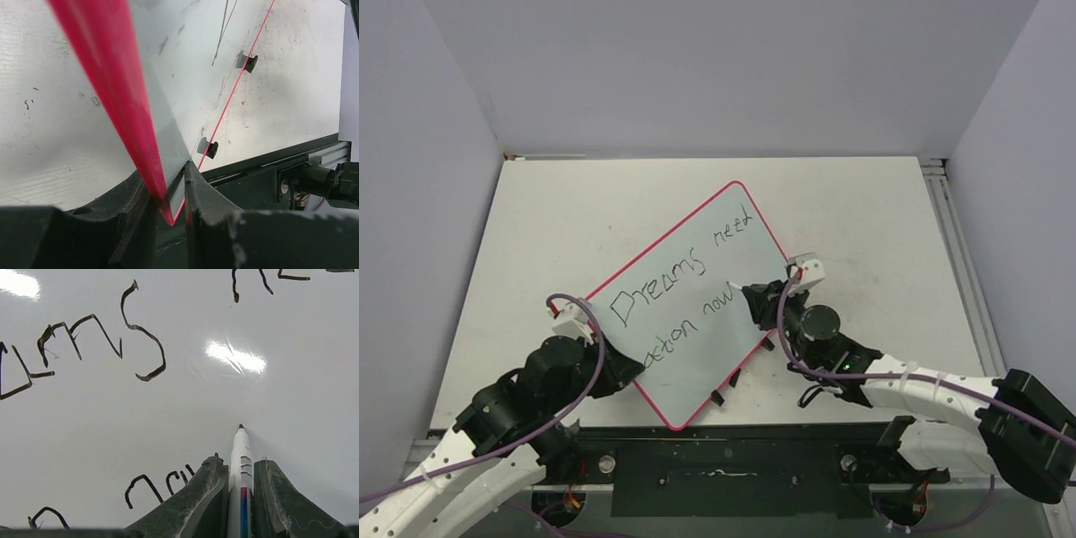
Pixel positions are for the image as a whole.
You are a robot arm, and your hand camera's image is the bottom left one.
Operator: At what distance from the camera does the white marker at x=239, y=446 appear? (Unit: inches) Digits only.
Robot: 7.1
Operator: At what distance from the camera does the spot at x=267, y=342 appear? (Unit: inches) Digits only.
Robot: 8.2
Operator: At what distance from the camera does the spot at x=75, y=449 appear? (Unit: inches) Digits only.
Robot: 8.7
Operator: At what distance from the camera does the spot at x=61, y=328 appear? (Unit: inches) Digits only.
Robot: 8.7
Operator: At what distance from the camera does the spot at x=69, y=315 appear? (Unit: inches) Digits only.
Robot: 8.7
